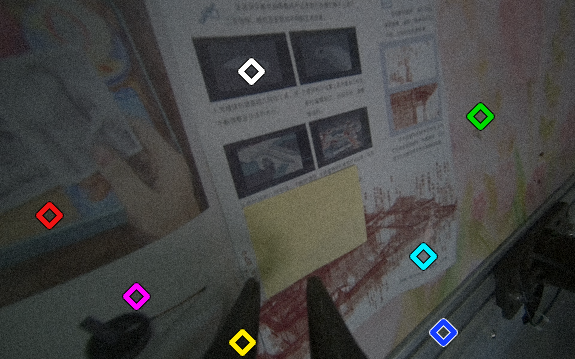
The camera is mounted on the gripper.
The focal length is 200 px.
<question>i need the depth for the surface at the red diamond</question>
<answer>about 7.3 cm</answer>
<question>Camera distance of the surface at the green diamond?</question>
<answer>about 18.8 cm</answer>
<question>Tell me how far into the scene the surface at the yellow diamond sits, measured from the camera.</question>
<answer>about 6.1 cm</answer>
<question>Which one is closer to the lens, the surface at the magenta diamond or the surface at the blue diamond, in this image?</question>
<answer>the surface at the magenta diamond</answer>
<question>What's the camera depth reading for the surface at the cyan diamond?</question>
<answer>about 16.6 cm</answer>
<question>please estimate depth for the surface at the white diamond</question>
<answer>about 9.7 cm</answer>
